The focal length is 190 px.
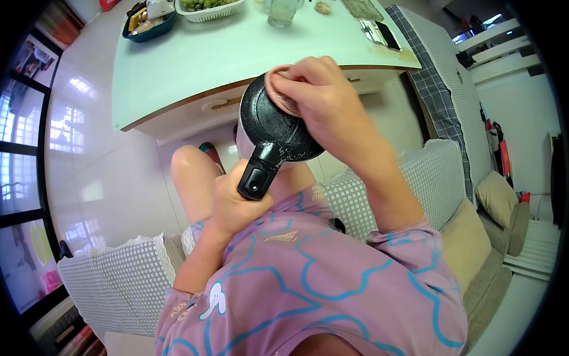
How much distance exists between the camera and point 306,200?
0.485 meters

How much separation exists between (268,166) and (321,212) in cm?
31.6

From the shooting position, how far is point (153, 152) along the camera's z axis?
2.827 feet

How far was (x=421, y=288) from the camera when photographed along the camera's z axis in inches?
5.86

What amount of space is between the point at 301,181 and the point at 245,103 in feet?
0.964

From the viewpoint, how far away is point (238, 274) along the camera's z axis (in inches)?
8.95

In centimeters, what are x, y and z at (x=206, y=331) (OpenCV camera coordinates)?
(-8.3, 16.8, 14.2)

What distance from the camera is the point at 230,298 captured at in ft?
0.604

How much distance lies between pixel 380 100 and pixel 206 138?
3.188 feet

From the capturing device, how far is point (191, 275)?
0.272 metres

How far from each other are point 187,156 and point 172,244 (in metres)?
0.310

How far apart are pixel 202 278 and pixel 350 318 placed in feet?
0.804

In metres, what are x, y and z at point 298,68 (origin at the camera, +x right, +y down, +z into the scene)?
(0.016, -0.121, 0.184)

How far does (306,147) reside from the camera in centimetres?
23.4

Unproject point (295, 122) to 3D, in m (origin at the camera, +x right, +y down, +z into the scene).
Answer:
(0.014, -0.069, 0.229)

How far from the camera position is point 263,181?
22.4cm

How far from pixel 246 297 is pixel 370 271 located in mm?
159

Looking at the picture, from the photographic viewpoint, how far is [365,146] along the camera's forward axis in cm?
18.7
